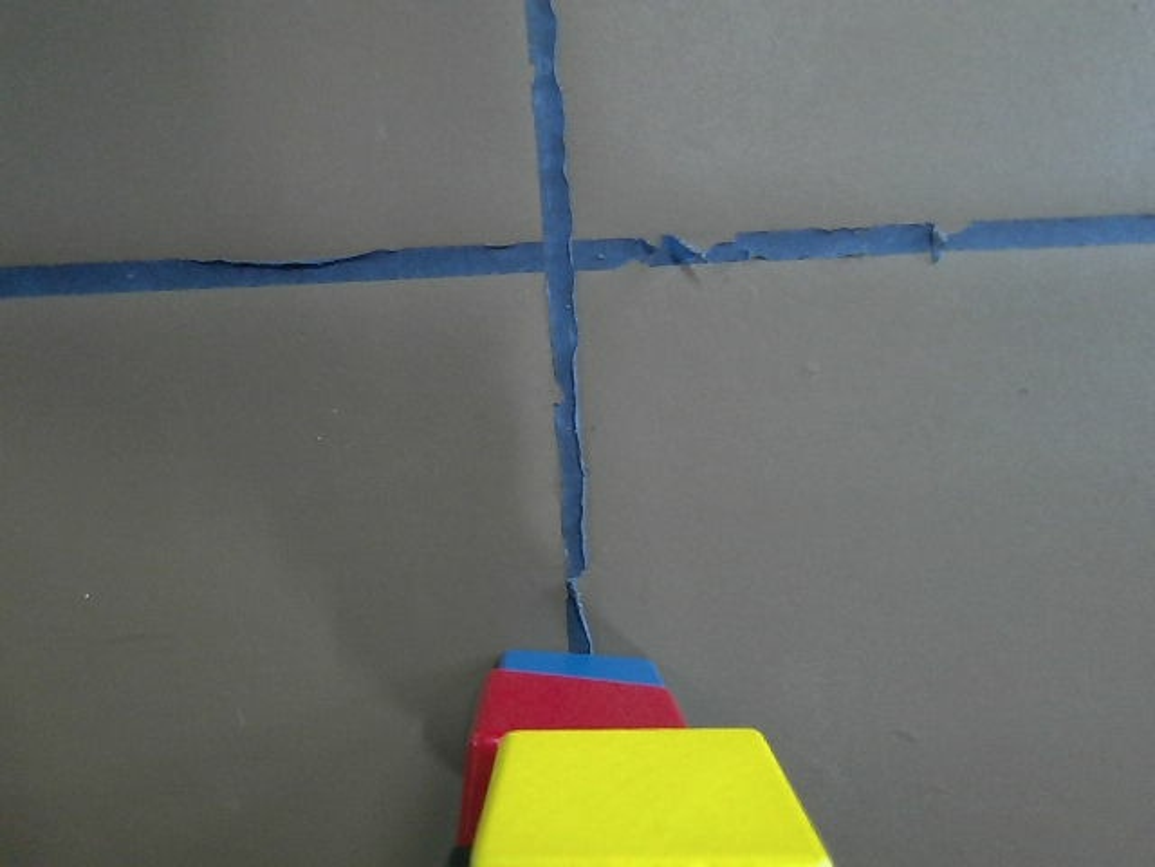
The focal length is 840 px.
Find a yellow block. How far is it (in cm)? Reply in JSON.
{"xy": [610, 795], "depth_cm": 15.2}
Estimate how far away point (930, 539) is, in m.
0.28
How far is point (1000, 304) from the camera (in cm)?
28.4
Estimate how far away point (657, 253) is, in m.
0.28
